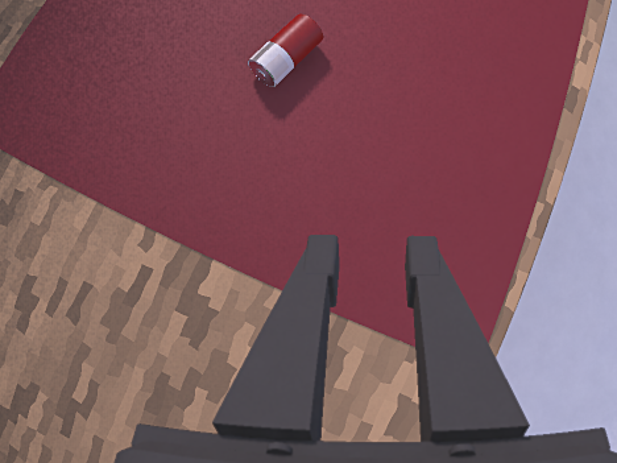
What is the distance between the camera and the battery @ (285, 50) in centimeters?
Depth: 29.3 centimetres.
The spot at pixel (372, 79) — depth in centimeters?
I'd say 31.8 centimetres.
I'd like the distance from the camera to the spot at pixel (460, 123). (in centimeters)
I'd estimate 31.5 centimetres.
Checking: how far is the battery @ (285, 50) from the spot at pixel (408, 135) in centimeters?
Close to 10.2 centimetres.
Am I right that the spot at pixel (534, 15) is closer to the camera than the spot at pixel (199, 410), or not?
No.
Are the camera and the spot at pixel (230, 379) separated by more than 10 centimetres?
Yes.
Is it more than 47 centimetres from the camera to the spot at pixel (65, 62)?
No.
